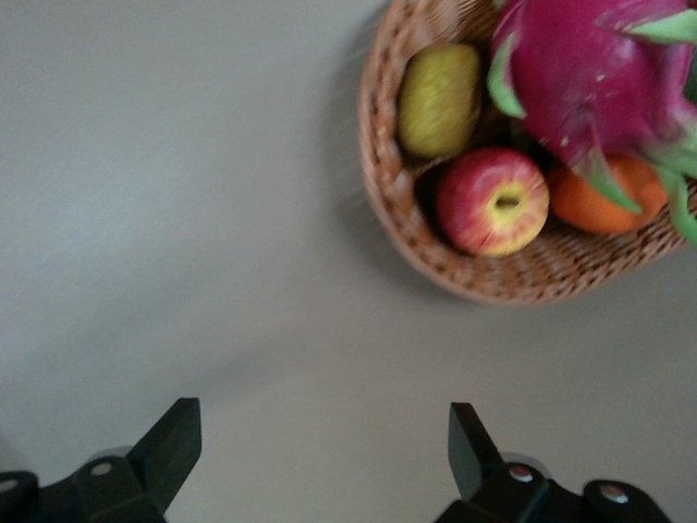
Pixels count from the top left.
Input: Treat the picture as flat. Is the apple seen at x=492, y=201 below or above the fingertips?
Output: Above.
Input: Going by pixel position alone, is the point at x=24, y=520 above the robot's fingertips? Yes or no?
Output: No.
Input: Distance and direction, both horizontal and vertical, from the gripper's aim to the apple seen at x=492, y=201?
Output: 0.098 metres right / 0.094 metres up.
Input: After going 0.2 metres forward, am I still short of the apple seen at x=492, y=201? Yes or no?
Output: No.
